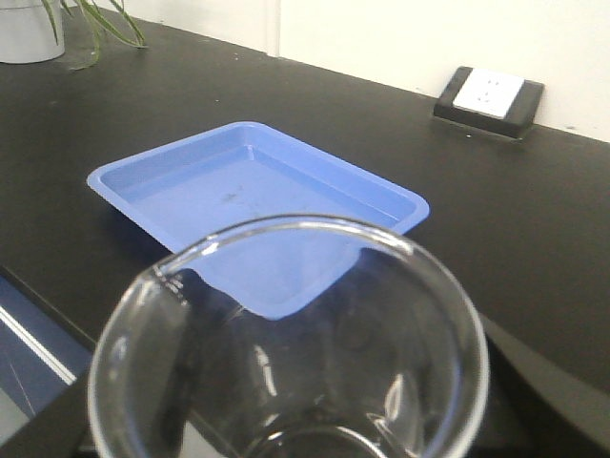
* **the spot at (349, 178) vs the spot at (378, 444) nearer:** The spot at (378, 444).
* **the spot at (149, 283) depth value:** 104 millimeters.
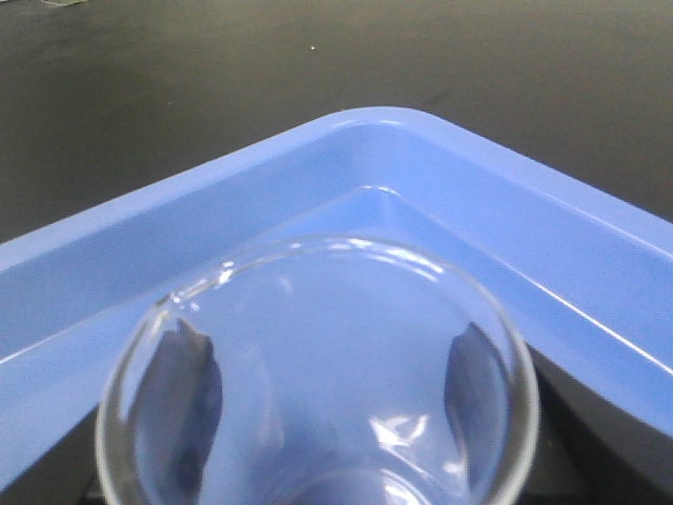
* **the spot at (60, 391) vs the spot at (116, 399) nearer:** The spot at (116, 399).
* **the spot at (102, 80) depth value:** 396 millimeters.
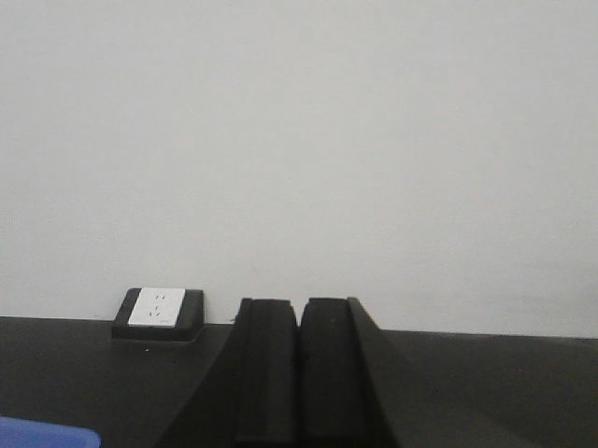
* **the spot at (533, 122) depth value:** 852 millimeters.
